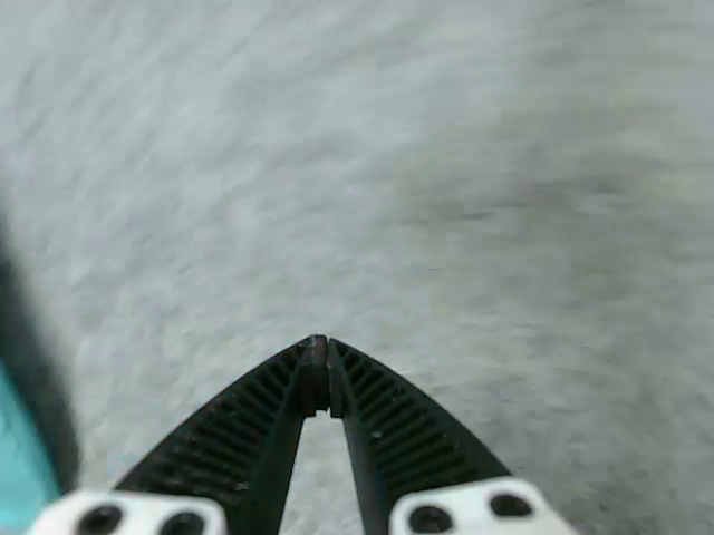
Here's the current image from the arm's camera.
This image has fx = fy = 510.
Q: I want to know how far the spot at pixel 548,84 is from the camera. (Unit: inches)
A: 8.5 inches
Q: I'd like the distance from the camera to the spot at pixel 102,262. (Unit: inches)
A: 8.6 inches
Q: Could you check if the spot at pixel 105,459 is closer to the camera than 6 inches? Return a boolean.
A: false
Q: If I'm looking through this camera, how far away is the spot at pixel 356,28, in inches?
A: 8.6 inches
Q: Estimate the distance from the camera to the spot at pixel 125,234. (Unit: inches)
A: 8.6 inches
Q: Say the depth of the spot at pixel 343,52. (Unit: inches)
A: 8.6 inches
